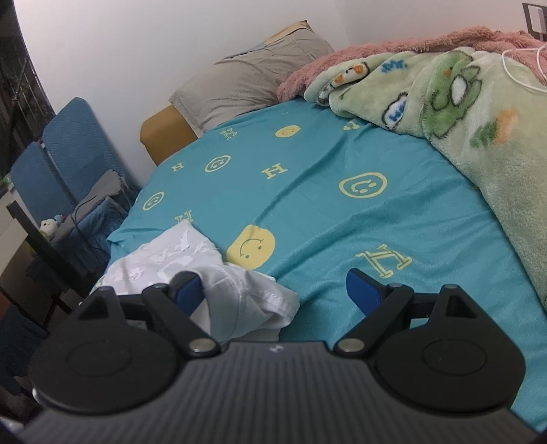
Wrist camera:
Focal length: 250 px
The nearer to the camera, of the sheet located at (x=324, y=205) and the grey pillow located at (x=253, y=75), is the sheet.
Along the camera's viewing axis, point (x=80, y=133) is 97.4 cm out.
Of the pair point (x=72, y=173) and point (x=375, y=89), the one farther out is point (x=72, y=173).
In camera coordinates, point (x=162, y=199) has a depth of 61.4 cm.
The photo places point (x=253, y=107) at a depth of 88.8 cm.
